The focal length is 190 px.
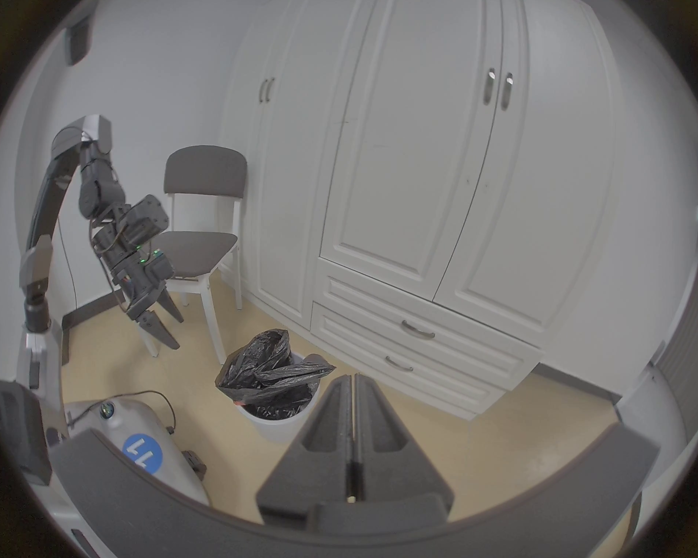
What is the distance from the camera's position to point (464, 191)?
15.56 inches

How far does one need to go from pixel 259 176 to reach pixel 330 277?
51.6 centimetres

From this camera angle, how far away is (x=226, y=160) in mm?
614

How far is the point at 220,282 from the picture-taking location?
112.9 cm

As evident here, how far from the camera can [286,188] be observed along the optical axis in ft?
2.09

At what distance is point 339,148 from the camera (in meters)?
0.50

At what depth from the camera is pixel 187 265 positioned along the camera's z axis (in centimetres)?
44.9

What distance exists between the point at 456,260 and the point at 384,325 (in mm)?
304

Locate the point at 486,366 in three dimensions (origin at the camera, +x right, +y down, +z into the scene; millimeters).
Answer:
(431, 273, 484)

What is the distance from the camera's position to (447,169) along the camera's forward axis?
15.57 inches

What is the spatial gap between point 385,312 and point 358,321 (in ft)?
0.38

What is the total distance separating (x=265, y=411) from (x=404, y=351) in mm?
476

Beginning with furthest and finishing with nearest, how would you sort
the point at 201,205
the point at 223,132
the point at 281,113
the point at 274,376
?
the point at 201,205 → the point at 223,132 → the point at 281,113 → the point at 274,376

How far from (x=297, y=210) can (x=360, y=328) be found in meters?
0.48

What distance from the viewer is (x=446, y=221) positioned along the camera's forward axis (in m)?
0.44

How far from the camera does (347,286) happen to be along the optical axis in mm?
644

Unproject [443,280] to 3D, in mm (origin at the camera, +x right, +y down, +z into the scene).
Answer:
(262, 5, 494)

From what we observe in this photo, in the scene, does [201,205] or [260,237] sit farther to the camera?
[201,205]

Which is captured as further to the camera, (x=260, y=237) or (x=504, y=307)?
(x=260, y=237)

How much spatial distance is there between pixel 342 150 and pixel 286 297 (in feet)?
2.06

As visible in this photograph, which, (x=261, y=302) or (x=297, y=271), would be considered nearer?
(x=297, y=271)

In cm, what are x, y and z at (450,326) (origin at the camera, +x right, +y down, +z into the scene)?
(29.4, 13.8, 50.6)

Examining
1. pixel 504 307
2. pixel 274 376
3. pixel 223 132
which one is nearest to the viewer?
pixel 274 376
